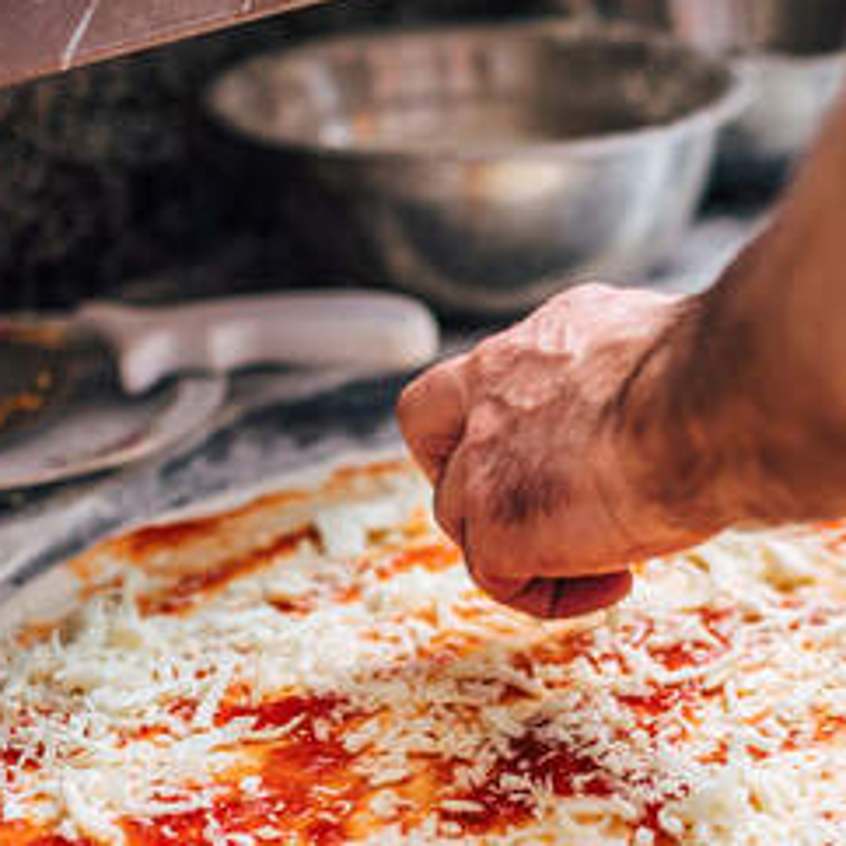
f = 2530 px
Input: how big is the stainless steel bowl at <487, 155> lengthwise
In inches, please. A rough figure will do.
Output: 10 inches end to end.
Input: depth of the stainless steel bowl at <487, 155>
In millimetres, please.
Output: I'd estimate 1149 millimetres.
